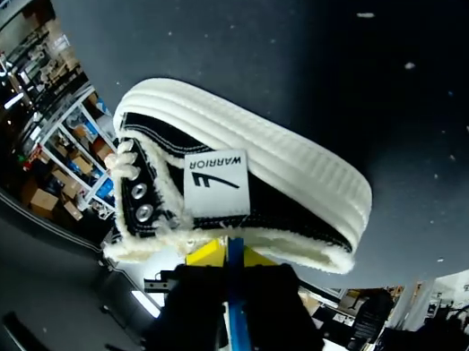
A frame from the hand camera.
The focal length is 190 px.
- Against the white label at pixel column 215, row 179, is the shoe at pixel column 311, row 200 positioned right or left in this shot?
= right
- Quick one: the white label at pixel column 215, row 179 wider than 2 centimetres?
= yes
